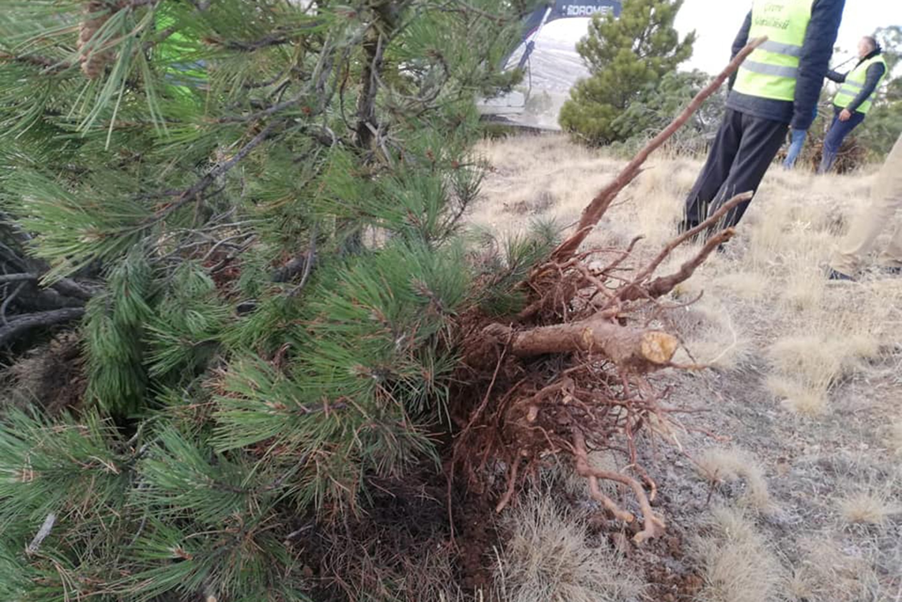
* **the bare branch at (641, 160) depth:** 143.3 cm
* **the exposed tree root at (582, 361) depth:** 155.0 cm
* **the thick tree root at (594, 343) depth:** 134.1 cm
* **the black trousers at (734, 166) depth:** 419.6 cm
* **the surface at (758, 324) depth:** 368.5 cm
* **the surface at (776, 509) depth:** 232.9 cm
